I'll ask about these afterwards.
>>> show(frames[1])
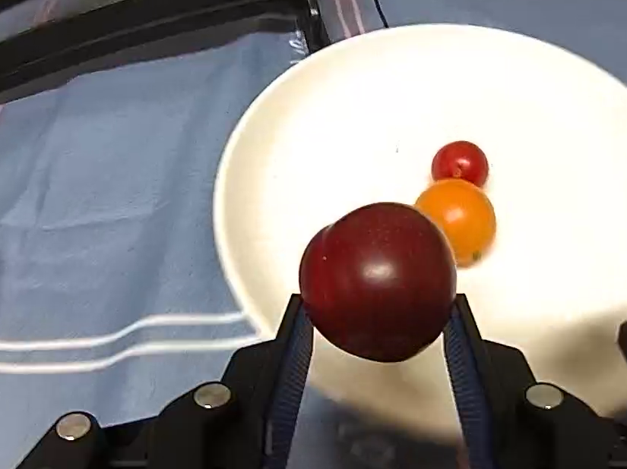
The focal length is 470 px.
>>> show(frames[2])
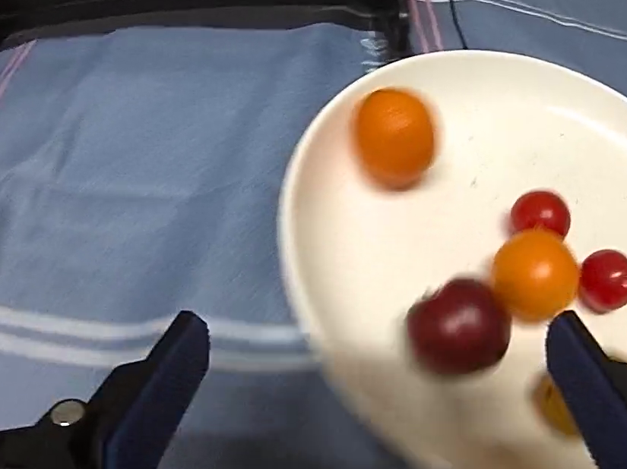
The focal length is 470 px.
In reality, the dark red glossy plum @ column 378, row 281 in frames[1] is four centimetres wide.
